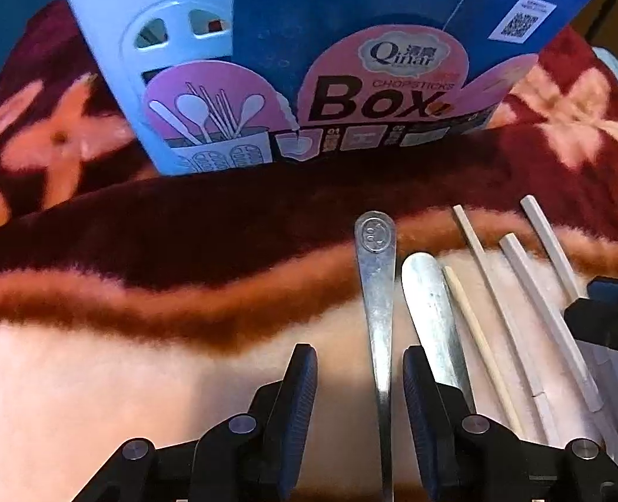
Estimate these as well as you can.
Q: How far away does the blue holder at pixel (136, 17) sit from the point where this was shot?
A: Close to 8.2cm.
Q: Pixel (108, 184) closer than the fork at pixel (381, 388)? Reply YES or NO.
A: NO
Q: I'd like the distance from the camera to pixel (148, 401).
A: Maybe 11.6cm.
